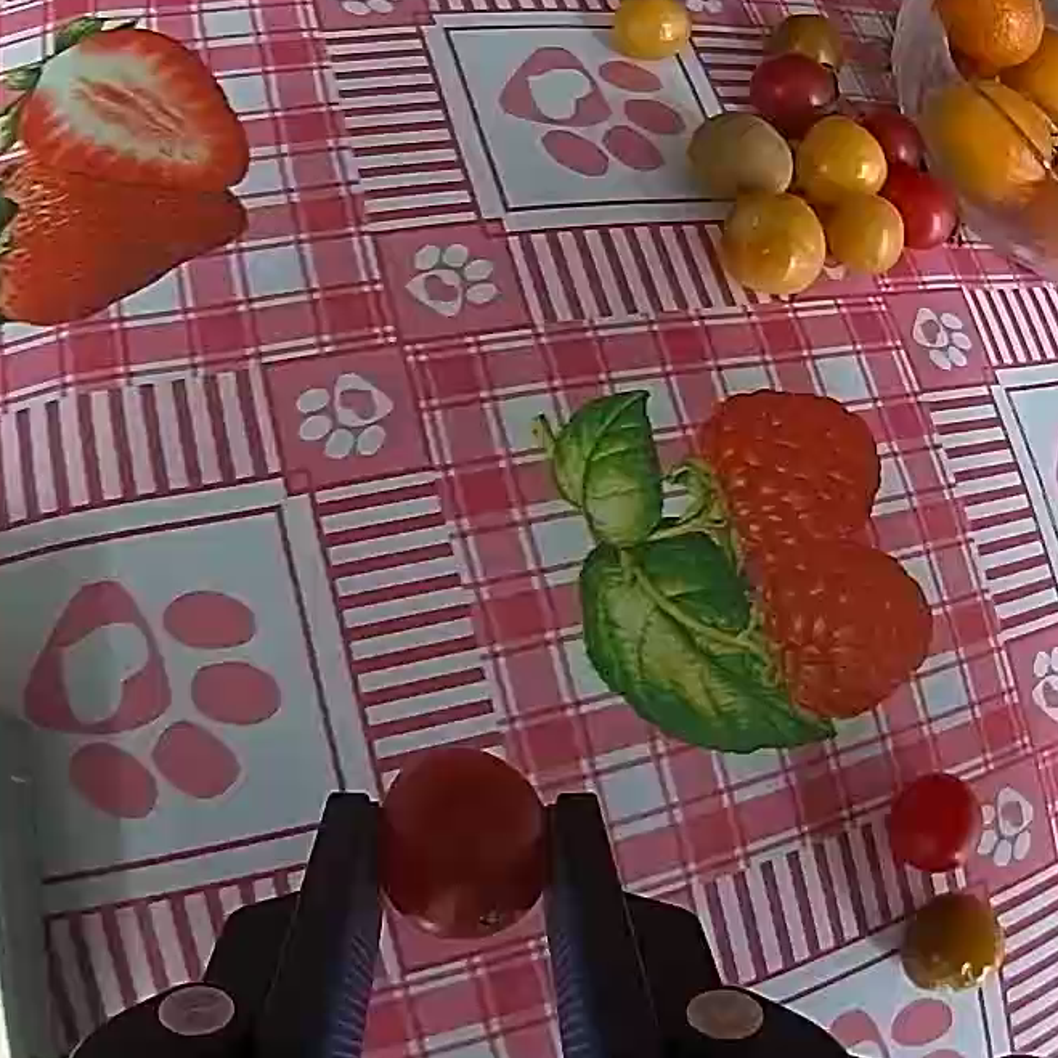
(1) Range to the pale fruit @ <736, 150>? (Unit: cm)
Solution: 21.4 cm
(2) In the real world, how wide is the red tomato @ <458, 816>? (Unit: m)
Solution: 0.019 m
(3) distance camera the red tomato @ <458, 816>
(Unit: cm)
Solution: 11.4 cm
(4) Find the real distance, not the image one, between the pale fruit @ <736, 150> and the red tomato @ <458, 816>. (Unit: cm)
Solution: 17.5 cm
